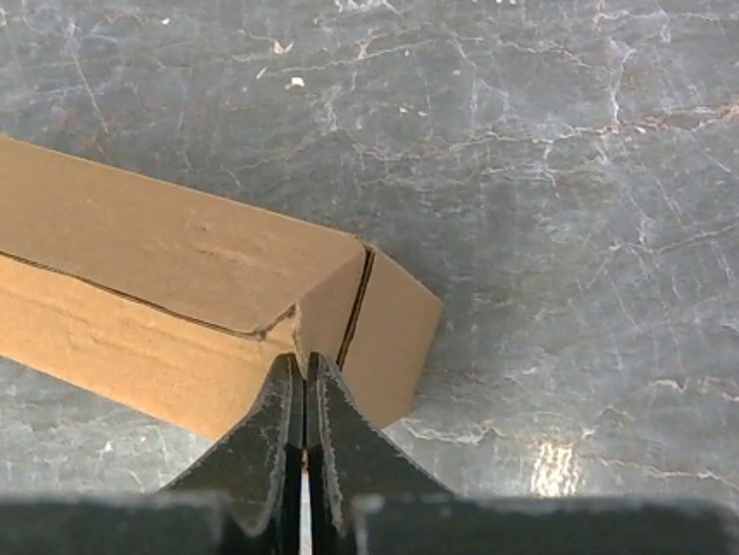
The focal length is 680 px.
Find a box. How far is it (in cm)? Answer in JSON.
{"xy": [154, 293], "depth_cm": 16.0}
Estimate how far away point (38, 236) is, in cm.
17.7
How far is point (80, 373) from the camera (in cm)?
18.0
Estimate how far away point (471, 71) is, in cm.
35.9
